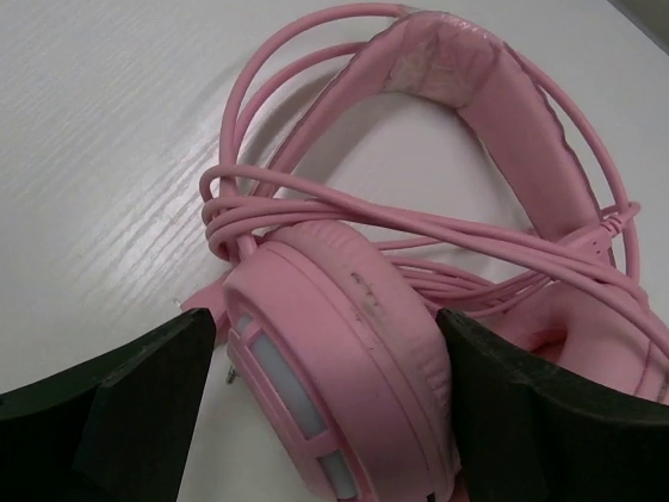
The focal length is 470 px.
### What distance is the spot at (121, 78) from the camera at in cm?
~22.1 cm

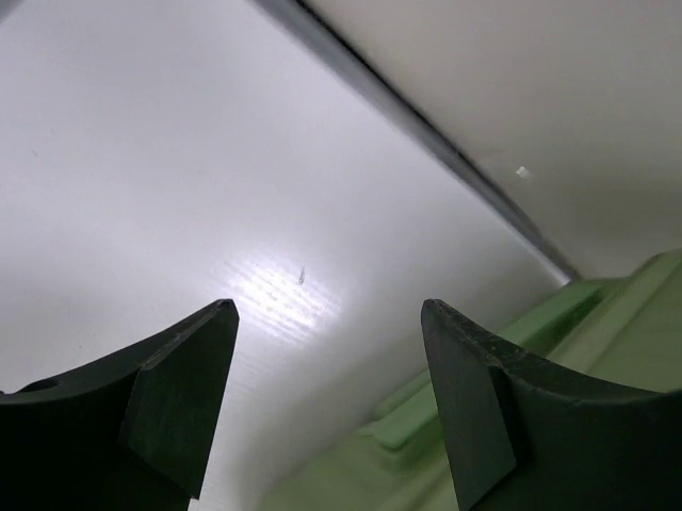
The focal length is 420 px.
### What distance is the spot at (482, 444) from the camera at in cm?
~8.7 cm

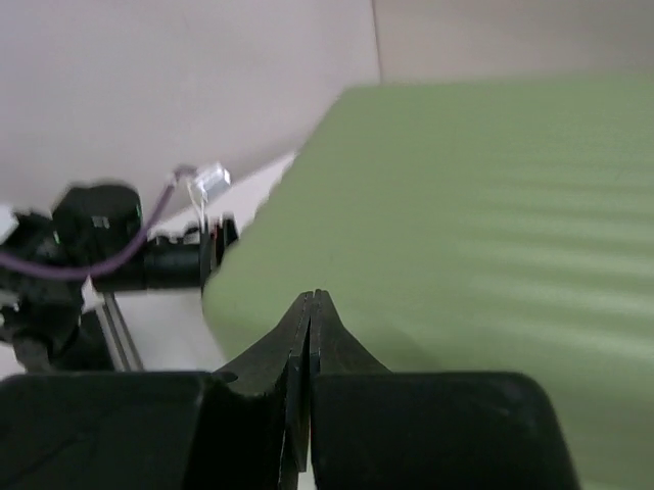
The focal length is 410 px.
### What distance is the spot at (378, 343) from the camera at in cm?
~24.0 cm

